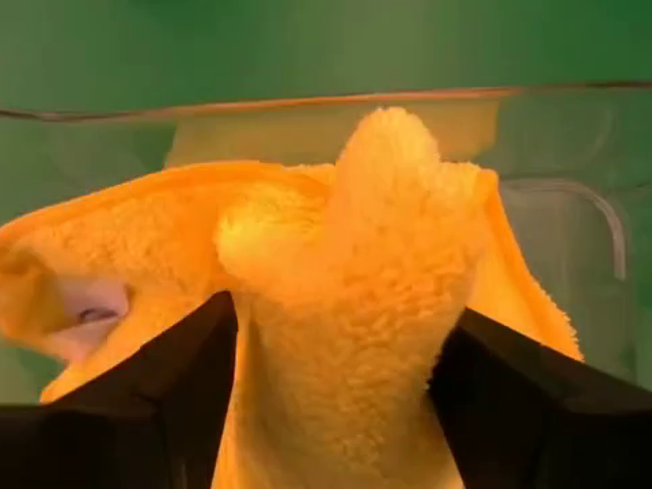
how to center the jaws on the yellow towel at pixel (357, 246)? left or right, up or down, how much
Use mm. right: 4 millimeters and up: 26 millimeters
